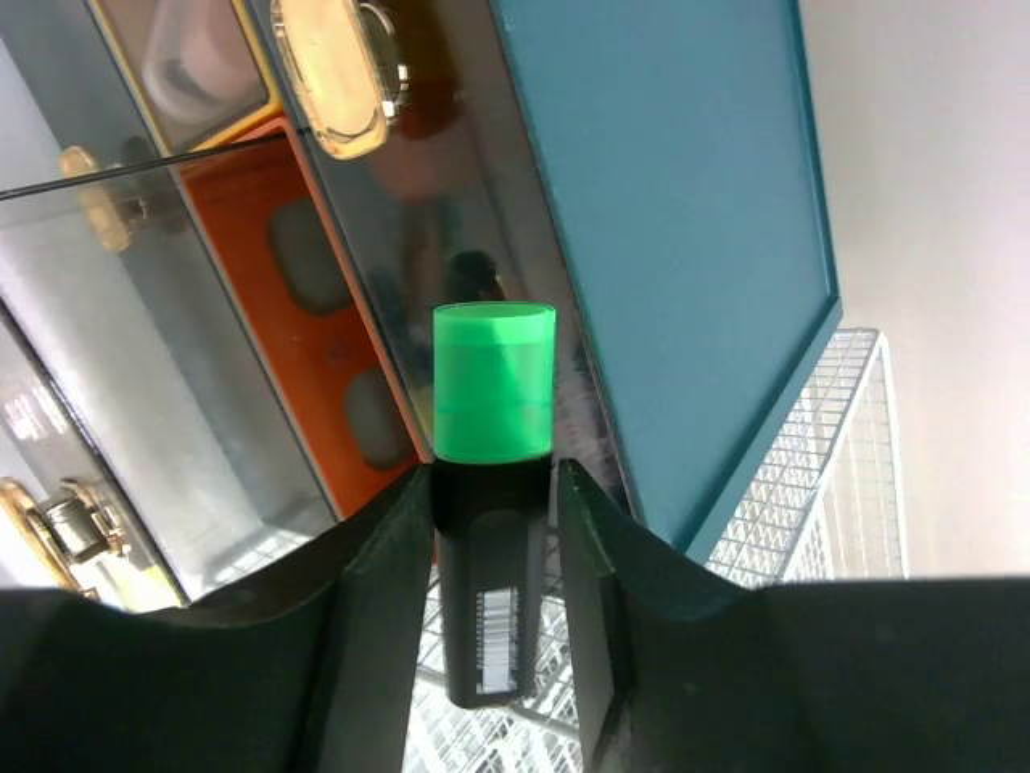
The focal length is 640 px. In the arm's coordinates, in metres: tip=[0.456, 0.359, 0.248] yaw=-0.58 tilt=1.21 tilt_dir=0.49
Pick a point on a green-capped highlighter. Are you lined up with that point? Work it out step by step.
Green-capped highlighter: at (494, 379)
Where the gripper would land if lowered straight down: (496, 473)
Gap right in the picture ≈ -0.018 m
Gap up in the picture ≈ 0.020 m
Picture right, in the arm's axes = (cos(yaw), sin(yaw)) = (cos(-0.58), sin(-0.58)) = (0.836, -0.548)
Picture up, in the arm's axes = (-sin(yaw), cos(yaw)) = (0.548, 0.836)
Move = gap right × picture right + gap up × picture up = -0.018 × (0.836, -0.548) + 0.020 × (0.548, 0.836) = (-0.004, 0.027) m
Goal = tip + move = (0.456, 0.359) + (-0.004, 0.027) = (0.452, 0.386) m
Distance to move = √((-0.004)² + 0.027²) = 0.027 m
Lined up (within 0.02 m)? 0.027 ≥ 0.02, so no
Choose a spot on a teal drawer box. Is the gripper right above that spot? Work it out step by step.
Teal drawer box: at (678, 210)
Where the gripper would land if lowered straight down: (496, 473)
Gap right in the picture ≈ 0.061 m
Gap up in the picture ≈ 0.076 m
Picture right, in the arm's axes = (cos(yaw), sin(yaw)) = (cos(-0.58), sin(-0.58)) = (0.836, -0.548)
Picture up, in the arm's axes = (-sin(yaw), cos(yaw)) = (0.548, 0.836)
Move = gap right × picture right + gap up × picture up = 0.061 × (0.836, -0.548) + 0.076 × (0.548, 0.836) = (0.093, 0.030) m
Goal = tip + move = (0.456, 0.359) + (0.093, 0.030) = (0.549, 0.389) m
Distance to move = √(0.093² + 0.030²) = 0.098 m
Lined up (within 0.02 m)? 0.098 ≥ 0.02, so no
